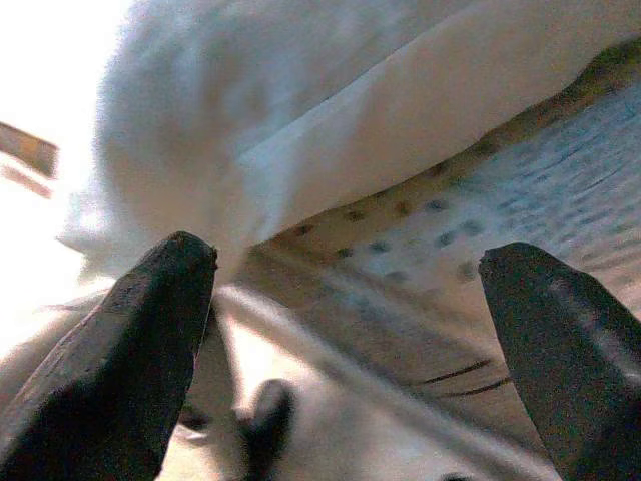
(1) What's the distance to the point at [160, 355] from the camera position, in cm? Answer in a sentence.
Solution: In this image, the depth of the point at [160, 355] is roughly 6.9 cm.
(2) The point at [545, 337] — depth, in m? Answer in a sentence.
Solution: The camera is separated from the point at [545, 337] by 0.074 m.
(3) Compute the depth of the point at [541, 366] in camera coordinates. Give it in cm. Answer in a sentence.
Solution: The point at [541, 366] has a depth from the camera of 7.7 cm.
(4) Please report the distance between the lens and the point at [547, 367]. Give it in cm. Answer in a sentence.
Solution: The depth of the point at [547, 367] is 7.4 cm.
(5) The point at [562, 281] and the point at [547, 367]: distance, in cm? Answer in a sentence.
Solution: The direct distance between the point at [562, 281] and the point at [547, 367] works out to 1.6 cm.
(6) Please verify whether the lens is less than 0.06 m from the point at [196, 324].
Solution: no
